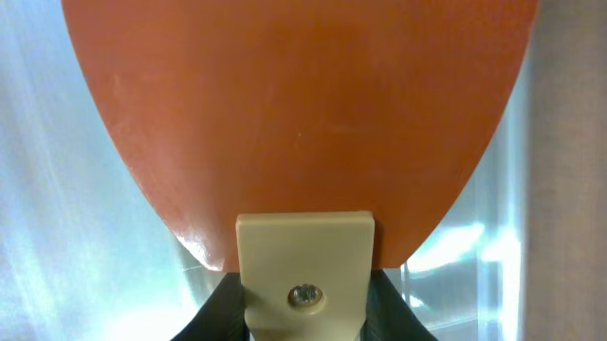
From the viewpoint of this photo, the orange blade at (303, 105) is 80 mm away.
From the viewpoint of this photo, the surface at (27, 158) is 195 mm away.
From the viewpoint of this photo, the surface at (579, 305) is 240 mm away.
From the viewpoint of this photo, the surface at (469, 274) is 228 mm away.
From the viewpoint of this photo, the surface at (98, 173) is 199 mm away.
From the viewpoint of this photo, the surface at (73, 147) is 195 mm away.
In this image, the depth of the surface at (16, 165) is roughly 195 mm.
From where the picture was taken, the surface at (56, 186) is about 199 mm away.
